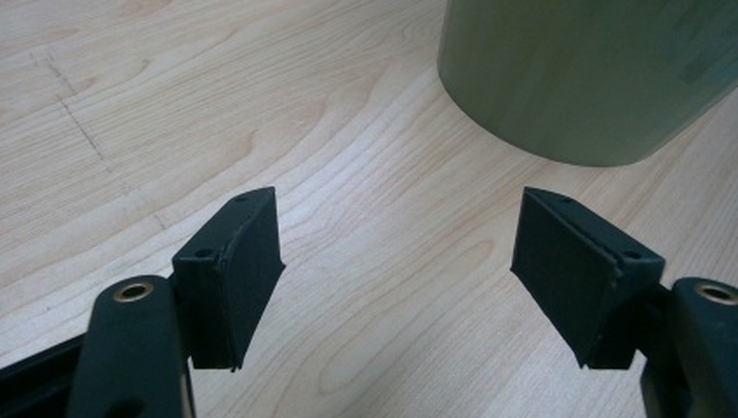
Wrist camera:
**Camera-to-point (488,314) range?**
~163 mm.

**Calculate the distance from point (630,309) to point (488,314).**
~95 mm.

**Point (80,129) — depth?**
~199 mm.

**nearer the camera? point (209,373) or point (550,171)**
Point (209,373).

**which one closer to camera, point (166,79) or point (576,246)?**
Point (576,246).

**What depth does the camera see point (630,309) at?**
~72 mm.

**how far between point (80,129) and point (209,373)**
~152 mm.

